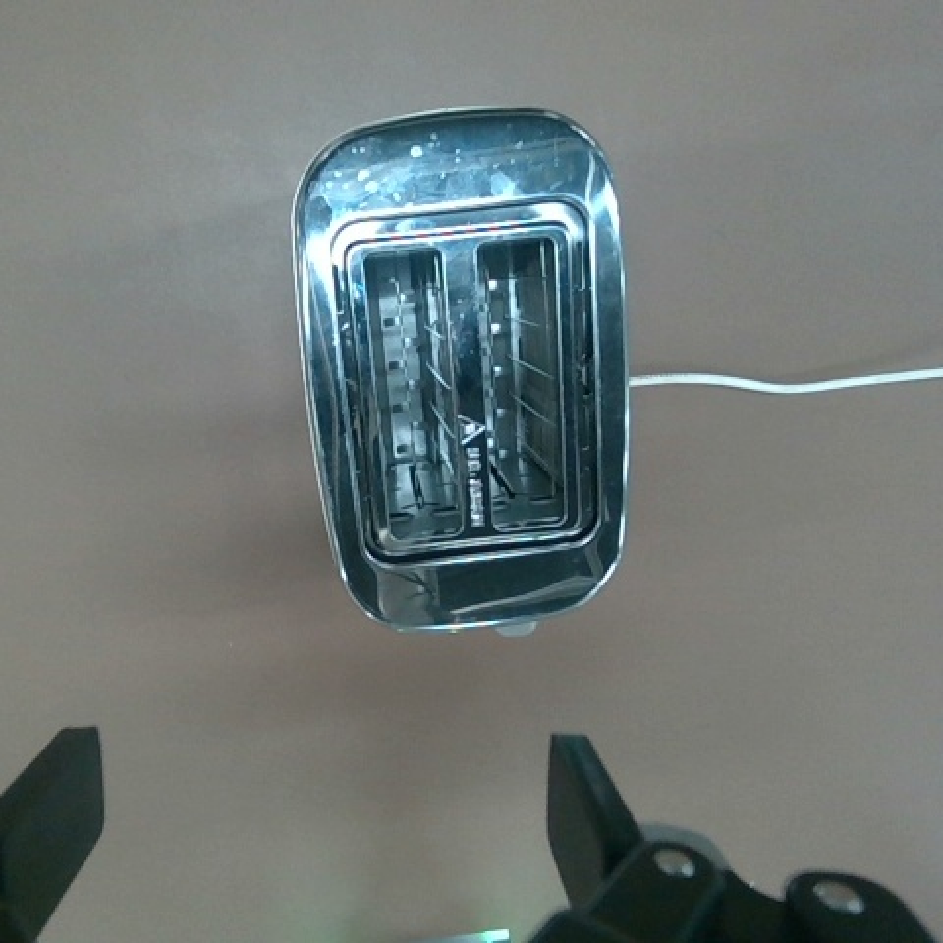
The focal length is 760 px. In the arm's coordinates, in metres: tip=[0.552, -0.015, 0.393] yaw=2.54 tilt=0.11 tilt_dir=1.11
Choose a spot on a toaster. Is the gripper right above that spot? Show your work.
Toaster: at (456, 177)
Spot straight below the gripper: (348, 498)
Error right in the image ≈ 0.050 m
Error up in the image ≈ 0.147 m
Image right, in the arm's axes = (cos(yaw), sin(yaw)) = (cos(2.54), sin(2.54)) = (-0.824, 0.566)
Image up, in the arm's axes = (-sin(yaw), cos(yaw)) = (-0.566, -0.824)
Move = error right · image right + error up · image up = 0.050 · (-0.824, 0.566) + 0.147 · (-0.566, -0.824) = (-0.124, -0.093) m
New position = tip + move = (0.552, -0.015) + (-0.124, -0.093) = (0.428, -0.108) m
Distance to move = √((-0.124)² + (-0.093)²) = 0.155 m
Lined up (within 0.02 m)? 0.155 ≥ 0.02, so no
